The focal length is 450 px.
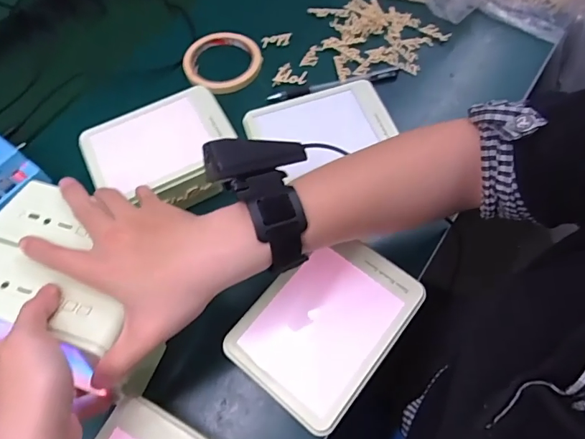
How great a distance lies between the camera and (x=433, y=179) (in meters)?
0.317

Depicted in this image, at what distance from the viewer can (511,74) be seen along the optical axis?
0.546 metres

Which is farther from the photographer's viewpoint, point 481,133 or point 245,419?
point 245,419

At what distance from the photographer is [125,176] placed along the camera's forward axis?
428 millimetres

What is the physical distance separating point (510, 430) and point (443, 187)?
0.163 metres

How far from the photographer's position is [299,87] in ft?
1.741

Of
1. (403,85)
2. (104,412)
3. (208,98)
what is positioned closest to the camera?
(104,412)

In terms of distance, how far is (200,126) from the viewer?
44.5cm

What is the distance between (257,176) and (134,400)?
188mm

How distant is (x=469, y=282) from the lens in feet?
2.056

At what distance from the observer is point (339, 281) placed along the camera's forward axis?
37.3cm

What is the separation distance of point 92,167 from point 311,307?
250mm

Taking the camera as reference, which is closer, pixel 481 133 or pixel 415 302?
pixel 481 133

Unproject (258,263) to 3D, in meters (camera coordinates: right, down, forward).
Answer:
(-0.022, 0.028, 0.293)

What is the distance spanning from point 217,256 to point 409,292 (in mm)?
164

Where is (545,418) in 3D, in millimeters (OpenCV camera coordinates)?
(102, 80, 185)

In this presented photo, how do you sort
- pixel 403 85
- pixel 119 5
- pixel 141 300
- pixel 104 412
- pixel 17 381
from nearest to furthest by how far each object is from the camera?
pixel 17 381 → pixel 141 300 → pixel 104 412 → pixel 403 85 → pixel 119 5

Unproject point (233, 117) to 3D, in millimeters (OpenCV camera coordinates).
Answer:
(-62, -108, 472)

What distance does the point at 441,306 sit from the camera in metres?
0.640

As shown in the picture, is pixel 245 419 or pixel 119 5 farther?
pixel 119 5

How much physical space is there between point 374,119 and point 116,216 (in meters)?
0.267

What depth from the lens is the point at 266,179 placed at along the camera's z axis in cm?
31.2

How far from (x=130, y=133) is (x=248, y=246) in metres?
0.236
